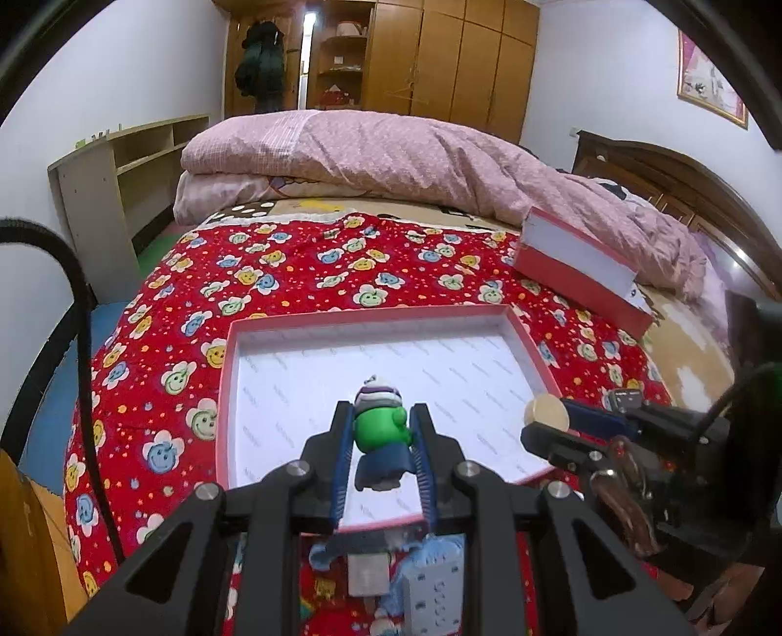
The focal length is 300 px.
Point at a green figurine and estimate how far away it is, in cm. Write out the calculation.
Pixel: (381, 416)
Opposite edges: (355, 416), (404, 408)
Apparent size = √((404 - 355)² + (416 - 408)²) = 50 px
Actual size ≈ 1.9 cm
Depth = focal length · actual size / apparent size = 300 · 1.9 / 50 = 11.4 cm
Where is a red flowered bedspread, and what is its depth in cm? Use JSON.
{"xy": [156, 374], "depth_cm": 22.7}
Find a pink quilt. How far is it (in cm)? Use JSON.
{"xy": [419, 160], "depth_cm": 63.8}
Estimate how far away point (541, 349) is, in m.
0.305
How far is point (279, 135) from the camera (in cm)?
58.8
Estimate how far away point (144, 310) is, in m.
0.301
